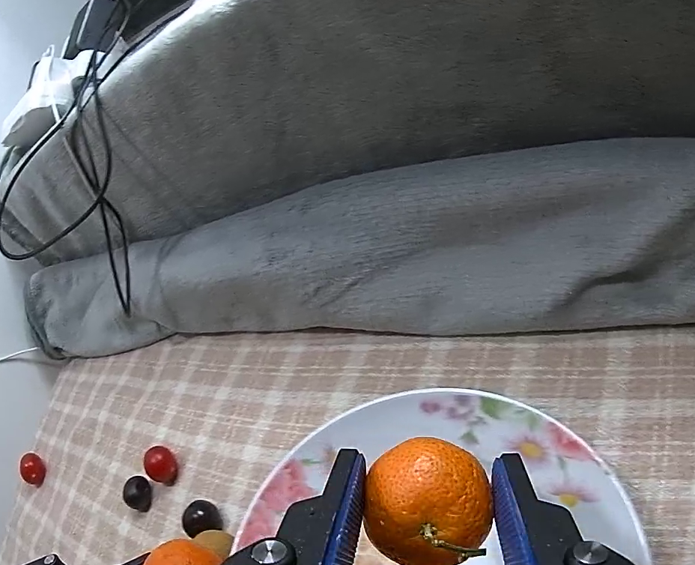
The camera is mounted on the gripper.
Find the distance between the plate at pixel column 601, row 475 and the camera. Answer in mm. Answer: 136 mm
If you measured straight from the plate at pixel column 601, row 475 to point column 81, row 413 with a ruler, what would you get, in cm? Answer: 45.4 cm
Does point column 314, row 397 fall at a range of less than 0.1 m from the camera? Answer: No
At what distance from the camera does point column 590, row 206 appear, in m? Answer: 0.188 m
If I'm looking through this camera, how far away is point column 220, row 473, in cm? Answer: 26.7 cm
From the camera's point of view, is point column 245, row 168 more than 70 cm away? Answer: No
